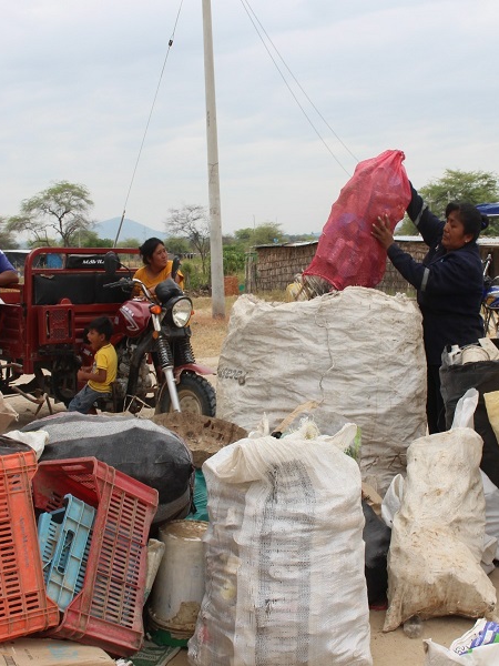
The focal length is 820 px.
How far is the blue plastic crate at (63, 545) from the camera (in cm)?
274.6
